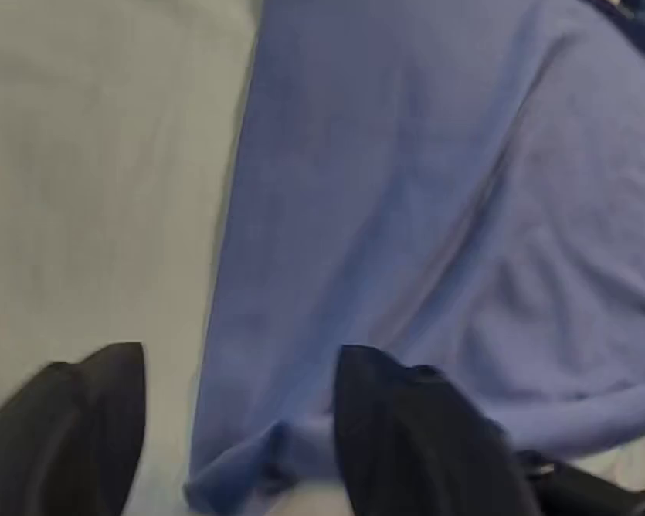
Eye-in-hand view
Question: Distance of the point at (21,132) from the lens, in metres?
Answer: 0.161m.

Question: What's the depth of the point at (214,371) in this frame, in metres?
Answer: 0.172m.

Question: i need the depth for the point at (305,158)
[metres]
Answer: 0.208m.

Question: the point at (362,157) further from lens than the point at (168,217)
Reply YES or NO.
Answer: YES.

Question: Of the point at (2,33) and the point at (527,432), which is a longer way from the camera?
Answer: The point at (527,432).

